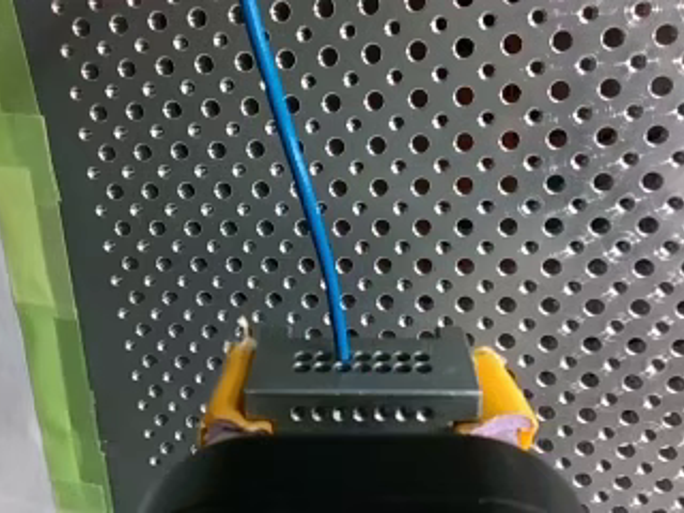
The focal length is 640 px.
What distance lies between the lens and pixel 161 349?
0.371m

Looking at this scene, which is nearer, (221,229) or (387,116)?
(387,116)

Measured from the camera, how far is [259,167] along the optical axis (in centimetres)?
31.9

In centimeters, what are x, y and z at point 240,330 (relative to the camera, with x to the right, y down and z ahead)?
(-5.6, 4.1, 35.6)

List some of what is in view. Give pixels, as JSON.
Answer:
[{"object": "dark grey connector", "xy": [362, 379]}, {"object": "blue cable", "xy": [298, 161]}]

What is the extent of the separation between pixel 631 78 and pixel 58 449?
0.391 m

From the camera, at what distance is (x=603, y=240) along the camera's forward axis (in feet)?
0.968

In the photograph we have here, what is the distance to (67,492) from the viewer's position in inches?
16.88

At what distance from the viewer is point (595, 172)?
28.5 cm

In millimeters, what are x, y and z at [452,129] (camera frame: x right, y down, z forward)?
(50, -58, 293)

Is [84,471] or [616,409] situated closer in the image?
[616,409]

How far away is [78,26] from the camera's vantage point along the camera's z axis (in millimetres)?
315

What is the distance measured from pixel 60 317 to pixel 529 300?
264 mm

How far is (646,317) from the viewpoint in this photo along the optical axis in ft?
0.994

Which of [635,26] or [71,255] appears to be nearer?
[635,26]

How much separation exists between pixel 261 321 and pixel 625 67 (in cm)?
21.4

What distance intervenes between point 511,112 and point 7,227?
27.8 centimetres

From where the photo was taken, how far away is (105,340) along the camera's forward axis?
37.7 cm
